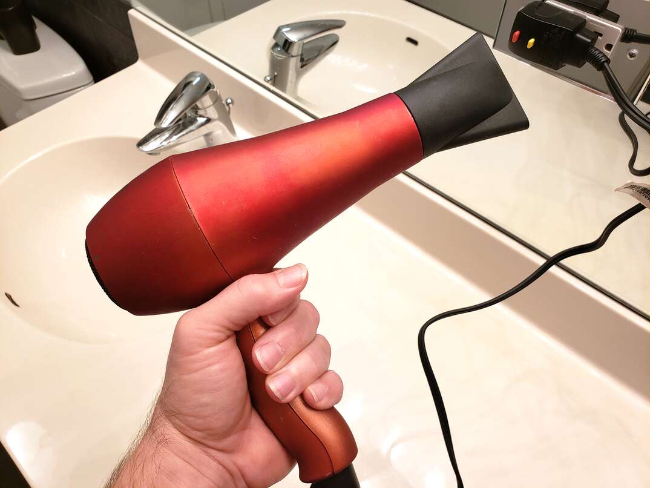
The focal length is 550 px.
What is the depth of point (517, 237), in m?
0.451
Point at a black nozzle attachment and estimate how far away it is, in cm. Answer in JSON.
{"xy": [463, 99], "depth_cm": 30.7}
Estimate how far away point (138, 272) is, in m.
0.304
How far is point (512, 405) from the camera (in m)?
0.428
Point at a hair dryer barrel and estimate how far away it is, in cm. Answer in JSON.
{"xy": [281, 186], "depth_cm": 29.8}
